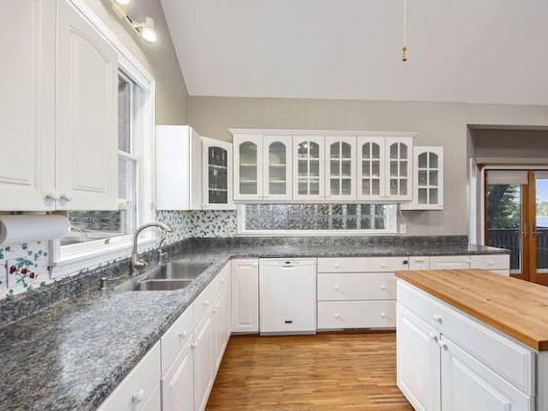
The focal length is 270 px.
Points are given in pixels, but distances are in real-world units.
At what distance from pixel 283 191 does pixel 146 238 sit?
4.79ft

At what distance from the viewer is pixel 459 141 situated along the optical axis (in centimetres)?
335

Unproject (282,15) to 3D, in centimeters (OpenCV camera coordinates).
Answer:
(9, -185, 262)

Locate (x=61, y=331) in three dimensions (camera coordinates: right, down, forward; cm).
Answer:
(-78, 47, 104)

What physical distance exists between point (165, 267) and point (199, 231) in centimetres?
112

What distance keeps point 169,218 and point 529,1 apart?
408cm

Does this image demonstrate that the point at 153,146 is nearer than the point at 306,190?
Yes

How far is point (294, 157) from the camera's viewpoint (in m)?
3.02

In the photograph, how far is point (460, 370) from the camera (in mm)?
1187

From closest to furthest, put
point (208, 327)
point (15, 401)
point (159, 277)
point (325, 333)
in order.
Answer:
point (15, 401), point (208, 327), point (159, 277), point (325, 333)

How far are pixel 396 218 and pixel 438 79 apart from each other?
1.74 m

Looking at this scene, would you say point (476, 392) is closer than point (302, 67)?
Yes

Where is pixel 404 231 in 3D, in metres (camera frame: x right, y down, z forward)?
(1.67, 0.33, 3.33)

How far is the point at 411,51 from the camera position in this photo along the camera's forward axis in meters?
2.84

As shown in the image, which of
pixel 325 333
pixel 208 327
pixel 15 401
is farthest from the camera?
pixel 325 333

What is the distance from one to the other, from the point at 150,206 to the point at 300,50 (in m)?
2.20

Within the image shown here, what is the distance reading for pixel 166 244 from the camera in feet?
8.56

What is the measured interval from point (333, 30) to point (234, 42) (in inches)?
40.7

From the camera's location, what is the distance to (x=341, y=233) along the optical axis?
3356 mm

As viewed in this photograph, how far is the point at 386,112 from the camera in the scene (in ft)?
11.0

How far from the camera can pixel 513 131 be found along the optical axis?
12.5 ft

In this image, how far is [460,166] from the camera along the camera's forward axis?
3340 mm
